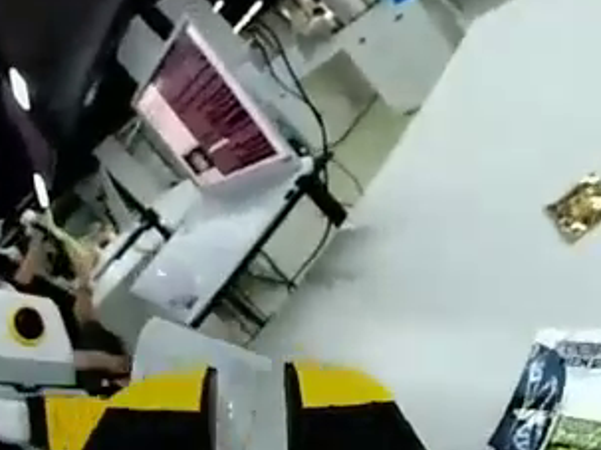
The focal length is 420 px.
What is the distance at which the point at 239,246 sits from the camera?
0.51 m

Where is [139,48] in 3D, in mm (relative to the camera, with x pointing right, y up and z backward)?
(-1738, 1927, -4066)

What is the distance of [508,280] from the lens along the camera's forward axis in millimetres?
335

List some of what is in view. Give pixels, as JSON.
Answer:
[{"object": "pale container", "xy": [215, 379]}]

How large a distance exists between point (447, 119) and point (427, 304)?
0.40 m

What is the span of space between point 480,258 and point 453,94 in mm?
463

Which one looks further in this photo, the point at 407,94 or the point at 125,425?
the point at 407,94

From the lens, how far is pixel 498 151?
489 mm

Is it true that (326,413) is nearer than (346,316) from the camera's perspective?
Yes

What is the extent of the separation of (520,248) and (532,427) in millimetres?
179

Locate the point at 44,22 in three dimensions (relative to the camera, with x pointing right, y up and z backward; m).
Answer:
(-0.412, 0.326, -0.533)

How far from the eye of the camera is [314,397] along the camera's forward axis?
95 mm

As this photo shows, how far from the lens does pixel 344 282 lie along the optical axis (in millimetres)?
533

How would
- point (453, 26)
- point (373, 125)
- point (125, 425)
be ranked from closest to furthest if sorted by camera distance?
point (125, 425) → point (453, 26) → point (373, 125)

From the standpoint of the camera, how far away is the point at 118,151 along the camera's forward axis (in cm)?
508.0

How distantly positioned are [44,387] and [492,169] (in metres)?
0.50

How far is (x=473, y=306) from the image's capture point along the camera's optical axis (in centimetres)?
34.6

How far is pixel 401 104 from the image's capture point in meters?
2.96
